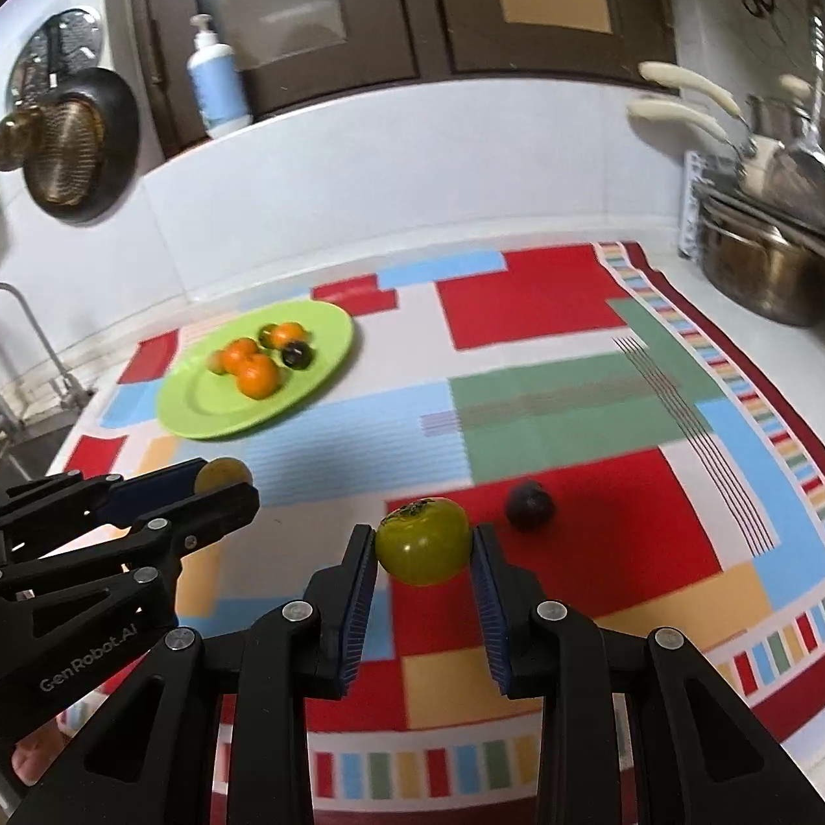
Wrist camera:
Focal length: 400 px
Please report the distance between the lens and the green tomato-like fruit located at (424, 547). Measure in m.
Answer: 0.109 m.
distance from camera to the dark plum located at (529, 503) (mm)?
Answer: 203 mm.
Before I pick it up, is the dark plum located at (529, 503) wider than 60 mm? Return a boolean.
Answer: False
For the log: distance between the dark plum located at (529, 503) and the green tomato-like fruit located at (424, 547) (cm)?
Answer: 11.0 cm.
